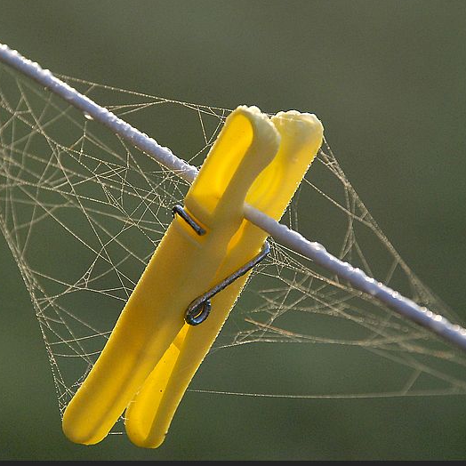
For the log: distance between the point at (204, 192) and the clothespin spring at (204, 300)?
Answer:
About 0.9 inches, straight-line.
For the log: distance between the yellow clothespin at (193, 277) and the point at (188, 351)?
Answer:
About 0.9 inches, straight-line.
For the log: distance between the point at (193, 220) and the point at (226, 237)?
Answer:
About 0.3 inches, straight-line.
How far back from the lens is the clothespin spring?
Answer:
The depth is 9.1 inches.
